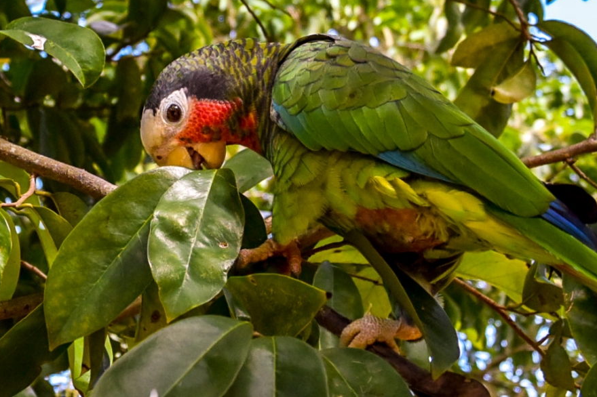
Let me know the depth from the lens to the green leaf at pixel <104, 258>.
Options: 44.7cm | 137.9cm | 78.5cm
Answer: 44.7cm
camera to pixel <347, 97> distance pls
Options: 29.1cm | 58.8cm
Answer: 58.8cm
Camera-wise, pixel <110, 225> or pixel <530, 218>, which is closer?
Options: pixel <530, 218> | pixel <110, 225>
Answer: pixel <110, 225>
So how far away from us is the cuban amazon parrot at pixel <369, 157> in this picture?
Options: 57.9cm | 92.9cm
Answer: 57.9cm
